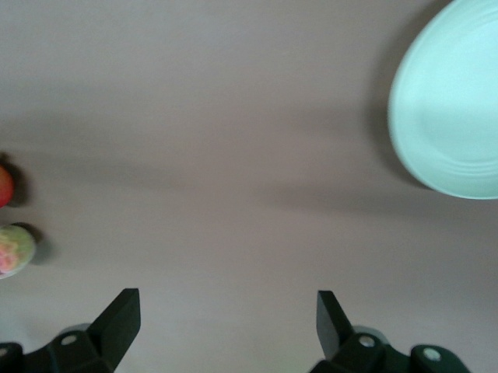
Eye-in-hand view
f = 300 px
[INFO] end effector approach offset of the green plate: 17 cm
